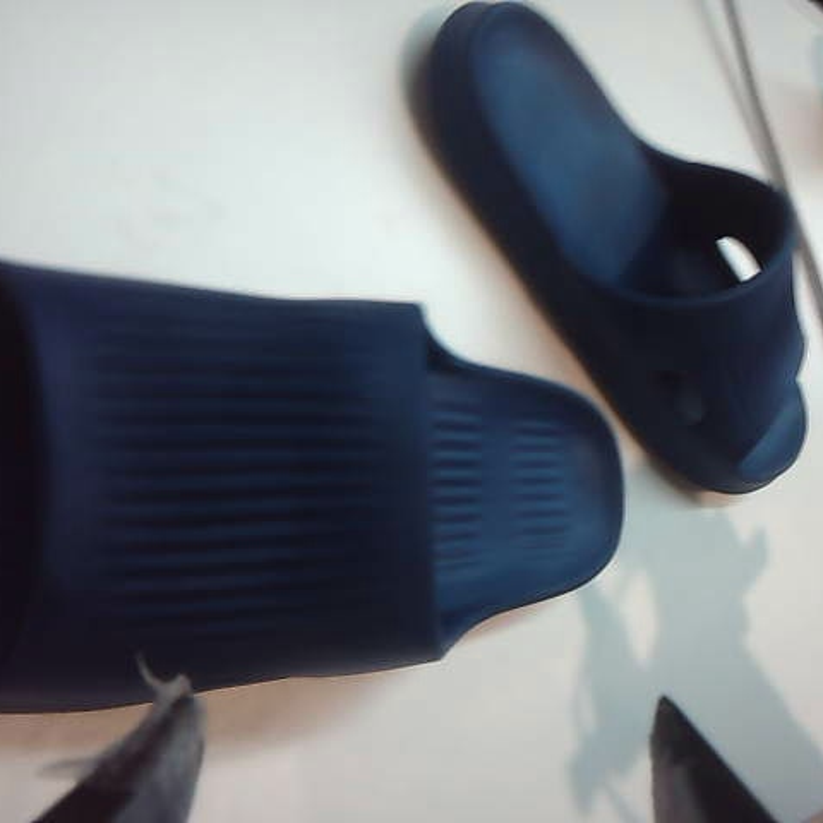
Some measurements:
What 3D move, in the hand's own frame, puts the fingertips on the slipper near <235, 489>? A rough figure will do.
left by 5 cm, down by 2 cm, forward by 8 cm
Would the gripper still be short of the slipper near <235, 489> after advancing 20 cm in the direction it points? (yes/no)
no
